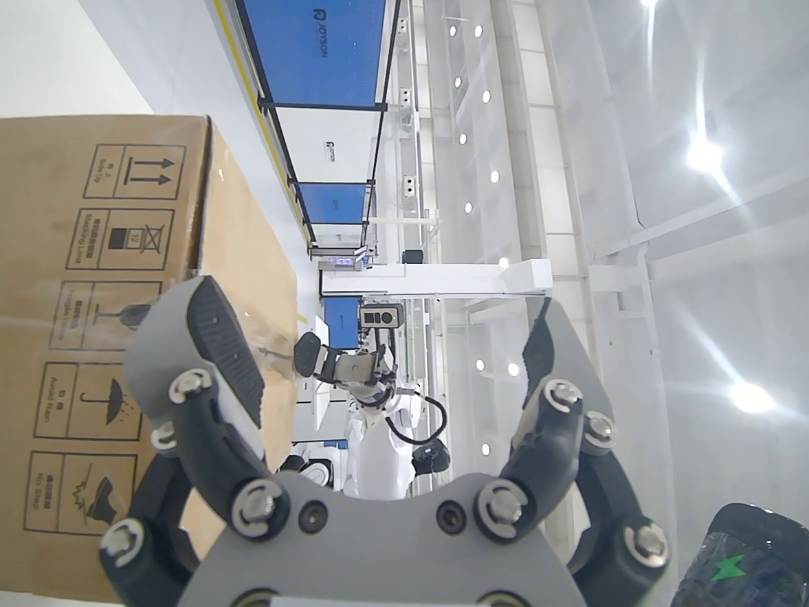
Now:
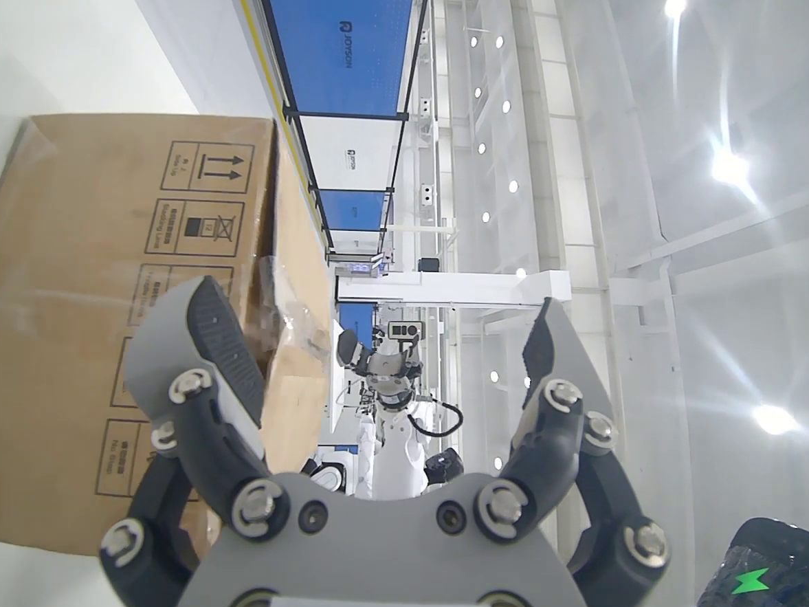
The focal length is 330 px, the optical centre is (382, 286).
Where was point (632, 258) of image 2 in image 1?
[611, 245]
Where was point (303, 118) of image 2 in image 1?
[279, 110]
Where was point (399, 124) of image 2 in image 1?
[378, 114]
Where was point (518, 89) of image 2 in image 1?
[497, 79]
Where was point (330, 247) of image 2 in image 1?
[313, 241]
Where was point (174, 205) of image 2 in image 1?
[98, 214]
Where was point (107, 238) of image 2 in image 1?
[27, 253]
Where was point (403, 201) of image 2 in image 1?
[386, 193]
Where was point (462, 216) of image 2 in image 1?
[444, 207]
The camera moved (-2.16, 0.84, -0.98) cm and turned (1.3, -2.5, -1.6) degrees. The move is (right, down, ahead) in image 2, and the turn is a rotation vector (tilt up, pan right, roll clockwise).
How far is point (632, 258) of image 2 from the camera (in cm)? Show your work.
Match in image 1: (611, 245)
Lens distortion: small
Without the rotation = (611, 245) rotated by (-1.3, 2.5, 1.6) degrees = (633, 258)
Shift in x = 633 - 632 = 1 px, too small to triangulate
Depth: about 468.3 cm
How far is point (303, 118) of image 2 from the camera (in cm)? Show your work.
Match in image 1: (279, 110)
Lens distortion: small
Without the rotation = (279, 110) rotated by (-1.3, 2.5, 1.6) degrees = (300, 119)
Shift in x = 300 - 303 = -3 px, too small to triangulate
Depth: about 305.1 cm
